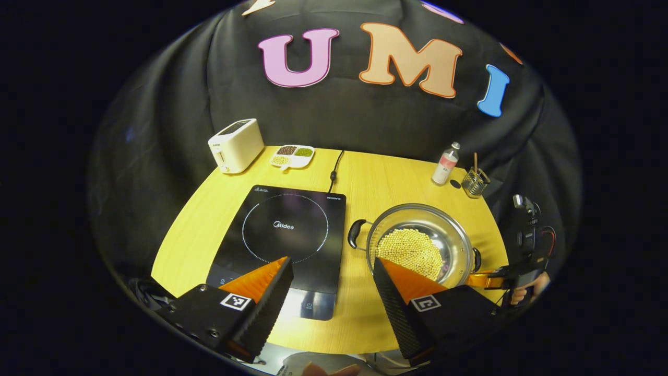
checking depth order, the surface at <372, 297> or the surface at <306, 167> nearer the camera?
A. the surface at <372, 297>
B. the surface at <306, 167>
A
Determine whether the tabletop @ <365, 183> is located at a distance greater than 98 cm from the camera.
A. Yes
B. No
B
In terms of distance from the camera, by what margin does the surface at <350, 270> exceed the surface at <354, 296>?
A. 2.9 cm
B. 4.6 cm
B
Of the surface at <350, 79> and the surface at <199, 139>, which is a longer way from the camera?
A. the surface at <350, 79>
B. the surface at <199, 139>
B
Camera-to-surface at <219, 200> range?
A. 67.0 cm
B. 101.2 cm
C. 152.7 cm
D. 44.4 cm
D
